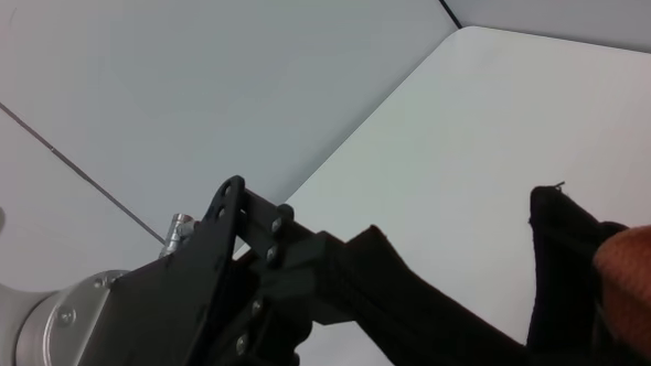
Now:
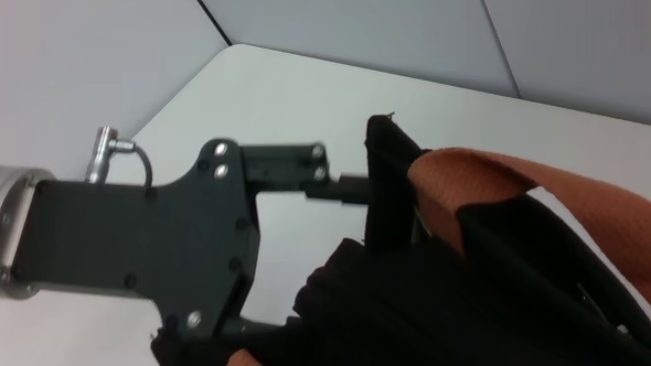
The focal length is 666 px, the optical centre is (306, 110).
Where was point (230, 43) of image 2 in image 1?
[459, 26]
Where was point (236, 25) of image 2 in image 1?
[466, 4]
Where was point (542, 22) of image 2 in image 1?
out of view
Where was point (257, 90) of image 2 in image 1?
[493, 78]
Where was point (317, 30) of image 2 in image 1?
[568, 8]
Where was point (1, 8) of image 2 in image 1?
out of view
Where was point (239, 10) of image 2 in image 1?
out of view
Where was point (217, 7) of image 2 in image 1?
out of view
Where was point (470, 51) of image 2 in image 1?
out of view
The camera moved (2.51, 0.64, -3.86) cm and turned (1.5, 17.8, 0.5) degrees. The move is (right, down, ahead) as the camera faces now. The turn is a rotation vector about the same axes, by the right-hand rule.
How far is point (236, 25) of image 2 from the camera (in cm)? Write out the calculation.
In image 1: (466, 4)
Lens distortion: small
Corrected for the turn = (466, 4) rotated by (-1.5, -17.8, -0.5) degrees = (255, 24)
Shift in x = 255 - 236 = 19 px
Pixels from centre = 255 - 306 = -51 px
Depth = (focal length * move right - pixels from centre * move ahead) / shift = (666 * 2.51 - (-51) * (-3.86)) / 19 = (1671.66 - 196.86) / 19 = 1474.8 / 19 = 77.6 cm
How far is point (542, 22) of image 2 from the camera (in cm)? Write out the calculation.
In image 1: out of view, so can't triangulate
Estimated depth ~ 45.3 cm
